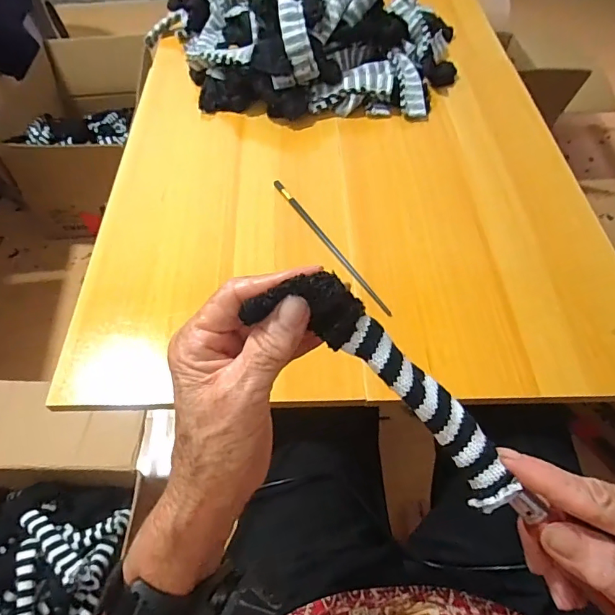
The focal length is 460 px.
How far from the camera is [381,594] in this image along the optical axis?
36.0 cm

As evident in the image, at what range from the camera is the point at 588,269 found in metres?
0.501

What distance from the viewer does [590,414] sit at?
0.854m

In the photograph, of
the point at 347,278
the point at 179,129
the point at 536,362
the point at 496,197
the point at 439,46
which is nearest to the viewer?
the point at 536,362

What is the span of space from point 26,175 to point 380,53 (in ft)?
2.890

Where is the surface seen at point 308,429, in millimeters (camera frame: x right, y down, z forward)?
(1, 122, 453)

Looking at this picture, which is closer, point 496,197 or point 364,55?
point 496,197

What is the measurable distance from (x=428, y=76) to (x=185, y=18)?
1.402ft

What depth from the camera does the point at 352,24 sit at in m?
0.680

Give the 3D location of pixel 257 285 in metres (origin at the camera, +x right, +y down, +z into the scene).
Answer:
(-0.025, -0.011, 0.231)

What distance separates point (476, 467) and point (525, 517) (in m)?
0.040

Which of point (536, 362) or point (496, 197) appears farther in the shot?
point (496, 197)

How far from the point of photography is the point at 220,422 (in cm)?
21.5

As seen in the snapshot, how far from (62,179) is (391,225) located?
3.028ft

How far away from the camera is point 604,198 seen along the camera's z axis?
128.1 cm

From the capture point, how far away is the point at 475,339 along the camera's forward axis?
461 millimetres

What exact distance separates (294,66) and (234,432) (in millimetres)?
578

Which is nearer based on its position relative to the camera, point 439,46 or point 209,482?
point 209,482

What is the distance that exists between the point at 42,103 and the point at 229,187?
1104 millimetres

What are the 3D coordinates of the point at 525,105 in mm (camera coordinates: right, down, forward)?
(326, -303, 699)

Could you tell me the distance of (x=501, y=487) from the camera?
8.79 inches

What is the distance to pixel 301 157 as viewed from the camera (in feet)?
2.038

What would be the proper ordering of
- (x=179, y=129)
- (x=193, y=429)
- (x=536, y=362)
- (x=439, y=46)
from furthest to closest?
(x=439, y=46)
(x=179, y=129)
(x=536, y=362)
(x=193, y=429)
